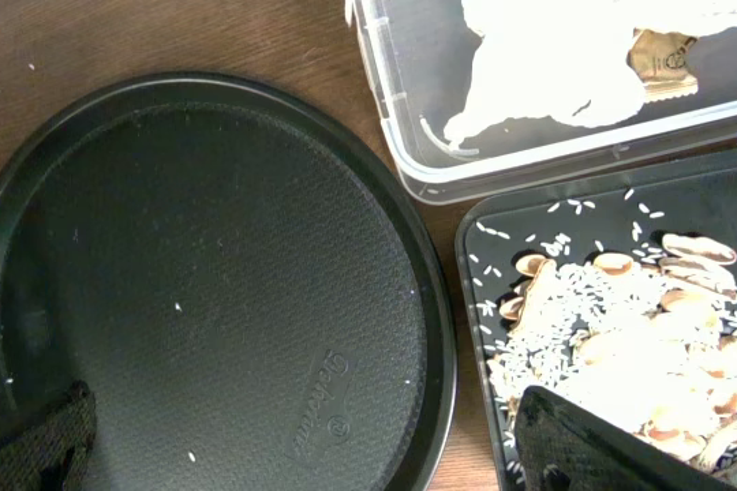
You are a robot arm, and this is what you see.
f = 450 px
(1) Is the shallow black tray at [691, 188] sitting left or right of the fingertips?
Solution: That's right.
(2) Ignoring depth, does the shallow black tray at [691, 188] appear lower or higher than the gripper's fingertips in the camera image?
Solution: The shallow black tray at [691, 188] is higher in the camera image.
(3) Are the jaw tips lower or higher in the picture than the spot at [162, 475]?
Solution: In the picture, the jaw tips appear higher than the spot at [162, 475].
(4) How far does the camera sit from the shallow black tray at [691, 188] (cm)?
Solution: 23.5 cm, roughly.
